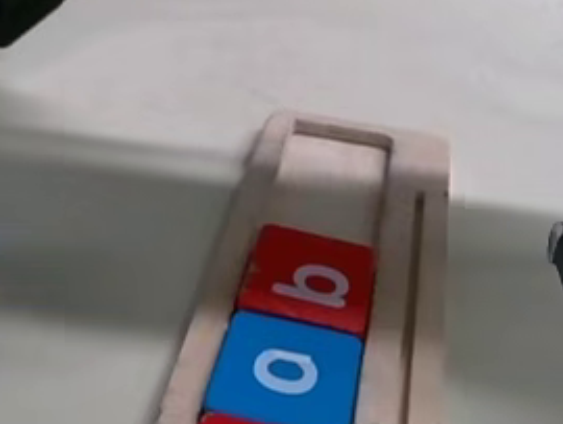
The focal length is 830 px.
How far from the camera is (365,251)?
0.224 metres

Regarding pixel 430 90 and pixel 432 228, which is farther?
pixel 430 90

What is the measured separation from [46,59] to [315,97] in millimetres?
101

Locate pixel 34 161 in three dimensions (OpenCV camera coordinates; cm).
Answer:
(-7.8, -1.6, 25.3)

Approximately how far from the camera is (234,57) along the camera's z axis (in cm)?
32.1

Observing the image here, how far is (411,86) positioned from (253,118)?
68 millimetres

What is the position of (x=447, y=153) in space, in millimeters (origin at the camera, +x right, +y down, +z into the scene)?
(54, -20, 279)

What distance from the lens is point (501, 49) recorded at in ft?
1.164

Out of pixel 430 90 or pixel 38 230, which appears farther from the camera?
pixel 430 90

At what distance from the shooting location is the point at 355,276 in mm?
216

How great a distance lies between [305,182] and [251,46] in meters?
0.092

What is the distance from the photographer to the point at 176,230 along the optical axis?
237 mm

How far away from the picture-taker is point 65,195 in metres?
0.242

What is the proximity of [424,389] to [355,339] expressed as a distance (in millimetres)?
19

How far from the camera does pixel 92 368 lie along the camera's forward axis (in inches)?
7.64

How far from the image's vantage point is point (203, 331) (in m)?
0.201

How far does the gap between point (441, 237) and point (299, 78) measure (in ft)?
0.328

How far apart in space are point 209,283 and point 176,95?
0.102 metres

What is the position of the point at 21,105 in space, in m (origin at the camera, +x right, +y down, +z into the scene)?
(-0.089, -0.037, 0.277)

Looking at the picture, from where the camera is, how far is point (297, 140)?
277 millimetres

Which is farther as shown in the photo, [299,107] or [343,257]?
[299,107]
